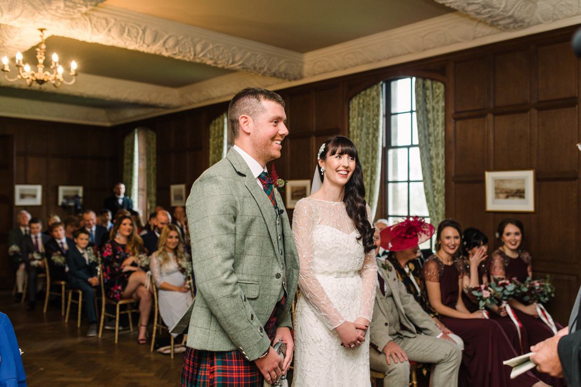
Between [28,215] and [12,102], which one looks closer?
[28,215]

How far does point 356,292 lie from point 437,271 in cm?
161

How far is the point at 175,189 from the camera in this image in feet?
34.3

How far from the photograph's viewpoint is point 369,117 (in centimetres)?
720

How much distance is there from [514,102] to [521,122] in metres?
0.26

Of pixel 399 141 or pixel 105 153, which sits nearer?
pixel 399 141

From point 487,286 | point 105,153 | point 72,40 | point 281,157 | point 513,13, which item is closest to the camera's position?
point 487,286

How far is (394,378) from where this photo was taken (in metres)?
3.18

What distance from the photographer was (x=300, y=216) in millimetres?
2760

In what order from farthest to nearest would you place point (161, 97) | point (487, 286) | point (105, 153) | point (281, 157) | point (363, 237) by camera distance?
point (105, 153) > point (161, 97) > point (281, 157) > point (487, 286) > point (363, 237)

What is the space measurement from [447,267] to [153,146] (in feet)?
28.4

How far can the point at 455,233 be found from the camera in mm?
4406

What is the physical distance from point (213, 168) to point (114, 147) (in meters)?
11.9

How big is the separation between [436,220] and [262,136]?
5.03m

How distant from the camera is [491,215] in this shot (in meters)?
5.78

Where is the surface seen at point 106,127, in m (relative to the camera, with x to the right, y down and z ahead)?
(-5.03, -1.79, 12.65)

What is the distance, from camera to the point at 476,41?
233 inches

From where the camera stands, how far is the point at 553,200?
5.30 meters

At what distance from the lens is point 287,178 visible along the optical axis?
839 cm

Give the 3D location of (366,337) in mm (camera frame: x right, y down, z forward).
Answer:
(458, 868, 2783)

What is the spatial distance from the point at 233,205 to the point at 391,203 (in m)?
5.74

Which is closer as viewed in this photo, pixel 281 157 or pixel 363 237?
pixel 363 237

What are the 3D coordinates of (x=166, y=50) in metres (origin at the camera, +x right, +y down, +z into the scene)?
(-1.72, -1.99, 6.44)
